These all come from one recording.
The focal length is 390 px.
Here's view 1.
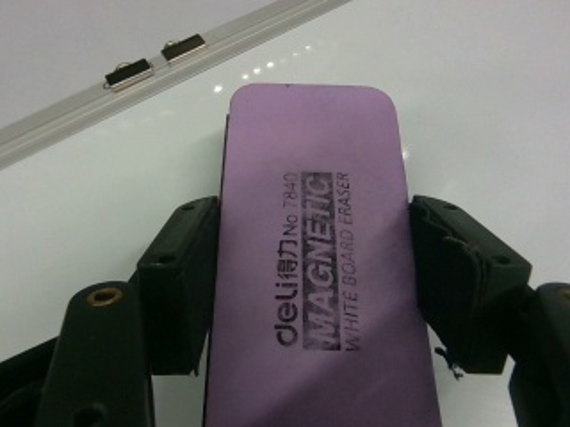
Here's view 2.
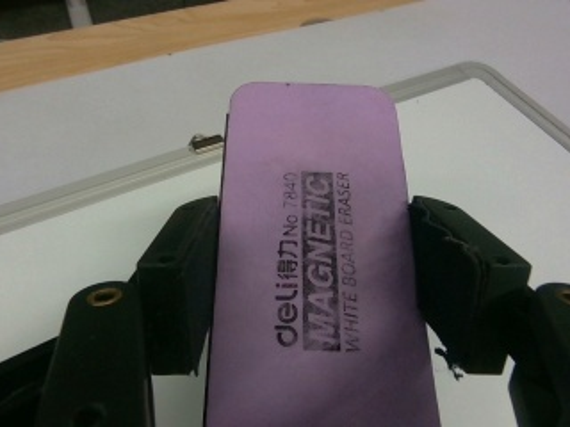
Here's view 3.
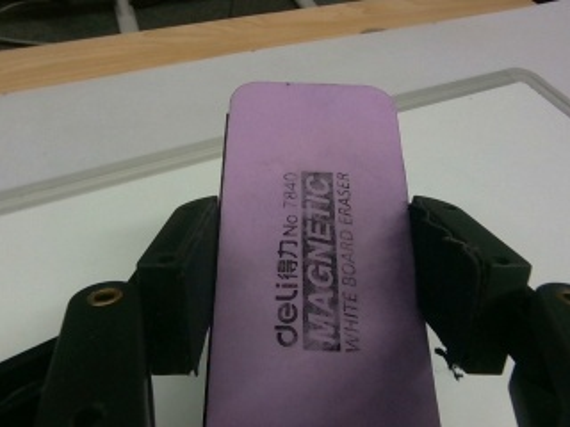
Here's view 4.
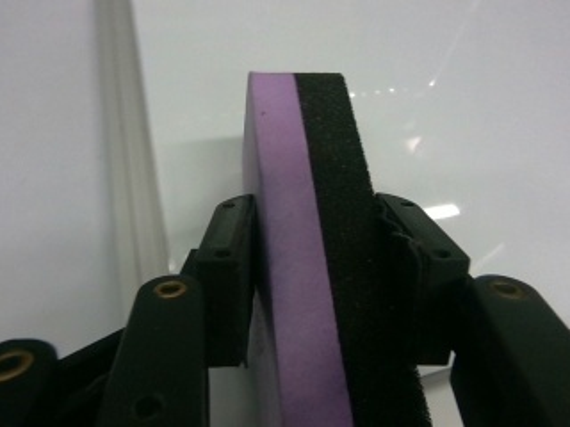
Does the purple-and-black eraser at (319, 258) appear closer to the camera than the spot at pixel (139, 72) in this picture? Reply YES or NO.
YES
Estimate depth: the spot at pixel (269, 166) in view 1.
3.8 in
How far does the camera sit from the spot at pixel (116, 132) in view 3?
10.6 in
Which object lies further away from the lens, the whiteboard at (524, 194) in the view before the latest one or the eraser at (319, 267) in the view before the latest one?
the whiteboard
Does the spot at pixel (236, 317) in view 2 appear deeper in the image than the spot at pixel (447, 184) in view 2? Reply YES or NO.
NO
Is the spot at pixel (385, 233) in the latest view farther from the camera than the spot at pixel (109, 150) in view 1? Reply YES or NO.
NO
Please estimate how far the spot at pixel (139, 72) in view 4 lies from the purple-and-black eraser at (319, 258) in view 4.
5.7 in
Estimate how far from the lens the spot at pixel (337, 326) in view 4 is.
3.1 in
